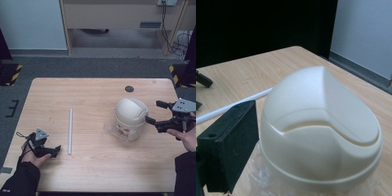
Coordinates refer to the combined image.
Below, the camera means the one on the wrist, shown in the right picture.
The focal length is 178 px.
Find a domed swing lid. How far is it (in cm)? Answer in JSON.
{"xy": [321, 126], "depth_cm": 13.6}
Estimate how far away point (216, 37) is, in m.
1.241
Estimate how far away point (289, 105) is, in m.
0.149
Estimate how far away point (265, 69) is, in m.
0.582
